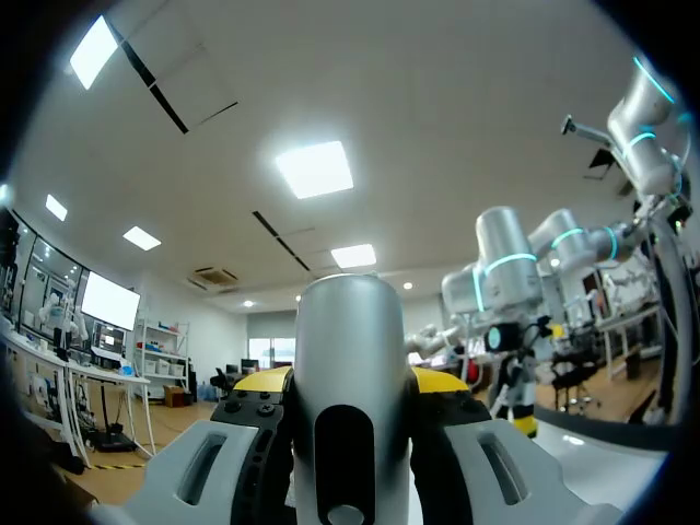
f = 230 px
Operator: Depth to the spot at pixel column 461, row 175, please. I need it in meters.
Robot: 2.12 meters
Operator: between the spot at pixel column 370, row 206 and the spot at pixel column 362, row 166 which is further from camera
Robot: the spot at pixel column 370, row 206
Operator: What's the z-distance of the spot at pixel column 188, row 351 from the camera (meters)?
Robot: 3.82 meters
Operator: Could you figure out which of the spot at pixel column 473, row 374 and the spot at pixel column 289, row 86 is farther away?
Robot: the spot at pixel column 473, row 374
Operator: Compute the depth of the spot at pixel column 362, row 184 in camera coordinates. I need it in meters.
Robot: 2.23 meters
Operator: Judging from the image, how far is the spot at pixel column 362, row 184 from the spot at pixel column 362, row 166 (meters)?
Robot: 0.24 meters
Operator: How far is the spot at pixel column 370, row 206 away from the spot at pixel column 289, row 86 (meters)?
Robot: 1.60 meters
